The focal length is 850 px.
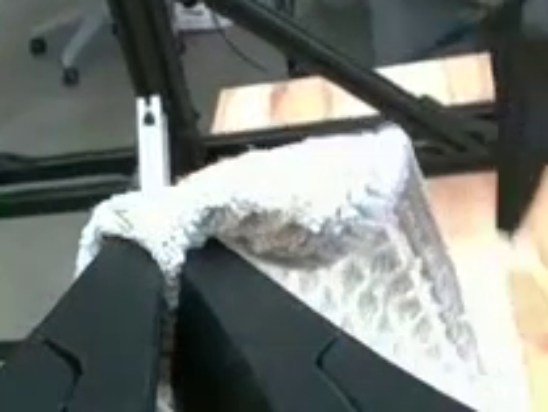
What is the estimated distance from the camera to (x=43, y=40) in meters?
3.21

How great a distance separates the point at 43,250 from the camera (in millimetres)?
2206

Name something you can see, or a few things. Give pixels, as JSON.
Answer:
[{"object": "towel", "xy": [237, 219]}]

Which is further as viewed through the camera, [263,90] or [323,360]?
[263,90]

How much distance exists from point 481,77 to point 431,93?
0.05 m

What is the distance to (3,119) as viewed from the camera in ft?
9.08

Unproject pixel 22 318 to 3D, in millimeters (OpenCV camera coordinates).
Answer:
(-601, 271, 1997)

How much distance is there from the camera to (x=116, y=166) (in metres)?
0.77

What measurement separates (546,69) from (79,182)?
1.769ft

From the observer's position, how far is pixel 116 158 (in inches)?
30.55

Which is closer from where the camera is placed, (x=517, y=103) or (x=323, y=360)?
(x=323, y=360)

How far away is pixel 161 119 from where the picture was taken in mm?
680

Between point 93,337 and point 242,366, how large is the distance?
0.01m

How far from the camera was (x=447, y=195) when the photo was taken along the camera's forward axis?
0.69 meters

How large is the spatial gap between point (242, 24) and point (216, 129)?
19.5 cm

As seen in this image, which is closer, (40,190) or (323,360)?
(323,360)

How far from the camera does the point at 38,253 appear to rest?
219.9 cm

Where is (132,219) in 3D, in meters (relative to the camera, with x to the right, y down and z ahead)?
(-0.017, 0.002, 0.102)
